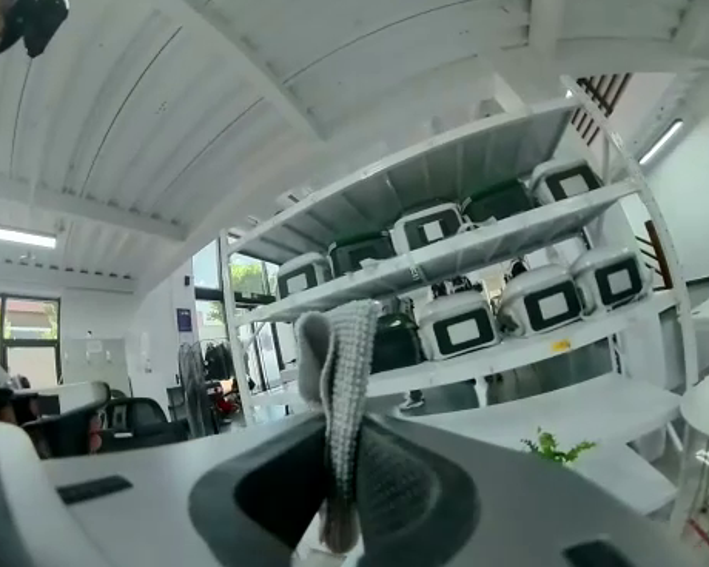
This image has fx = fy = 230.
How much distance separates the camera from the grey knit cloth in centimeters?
about 9.2 cm
